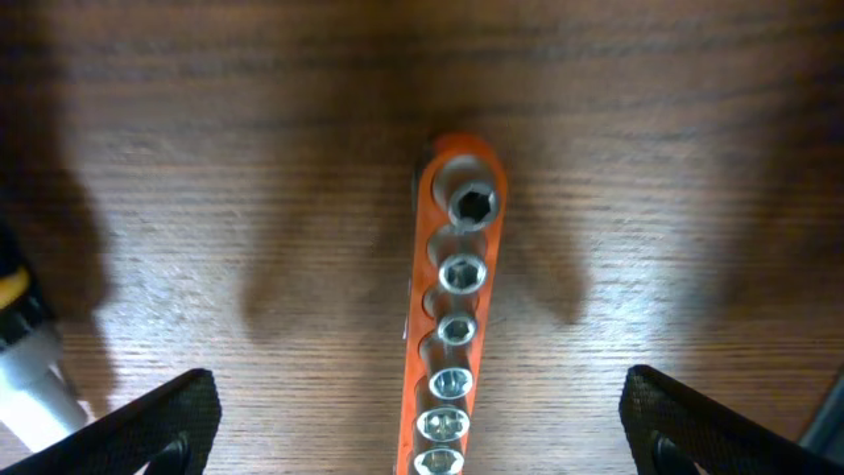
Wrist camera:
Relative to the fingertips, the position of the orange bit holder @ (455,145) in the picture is higher.
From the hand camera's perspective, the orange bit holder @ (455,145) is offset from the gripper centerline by 2.1 in up.
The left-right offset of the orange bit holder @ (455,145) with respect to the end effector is 0.3 in right.
